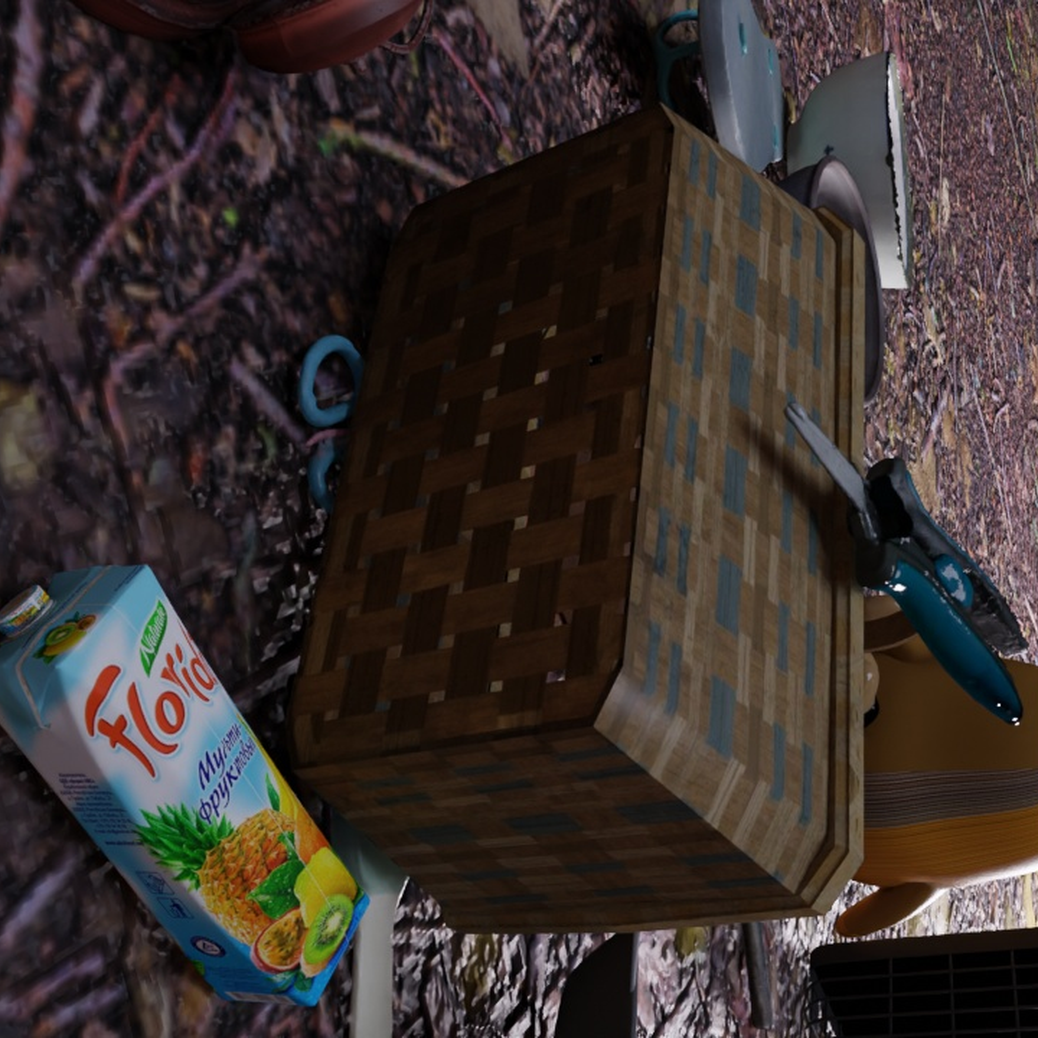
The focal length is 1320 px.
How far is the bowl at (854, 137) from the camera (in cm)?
88.3
